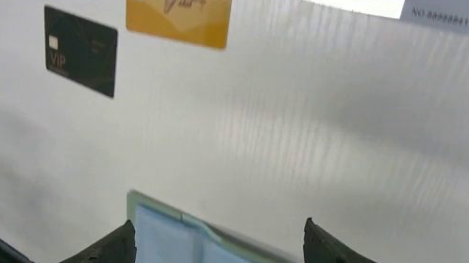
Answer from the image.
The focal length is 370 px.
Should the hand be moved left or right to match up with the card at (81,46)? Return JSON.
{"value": "left"}
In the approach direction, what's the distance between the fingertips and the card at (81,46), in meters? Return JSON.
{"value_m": 0.196}
